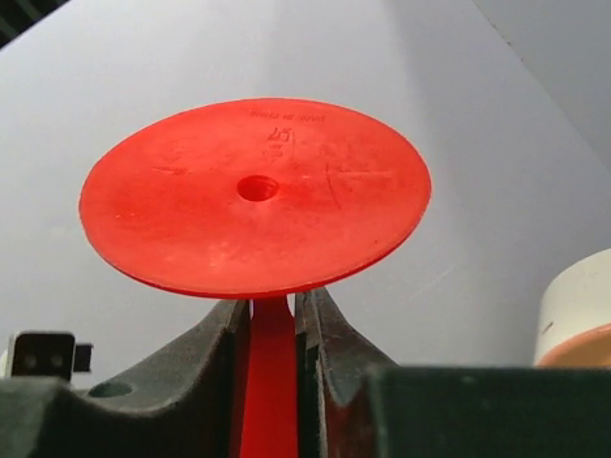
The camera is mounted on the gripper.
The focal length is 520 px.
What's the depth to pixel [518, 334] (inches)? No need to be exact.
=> 30
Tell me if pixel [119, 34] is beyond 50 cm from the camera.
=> yes
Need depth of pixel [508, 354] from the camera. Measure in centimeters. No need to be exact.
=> 75
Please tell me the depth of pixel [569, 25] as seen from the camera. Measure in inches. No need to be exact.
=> 26
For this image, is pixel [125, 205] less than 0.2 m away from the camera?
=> yes
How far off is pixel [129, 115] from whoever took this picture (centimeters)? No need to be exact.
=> 68
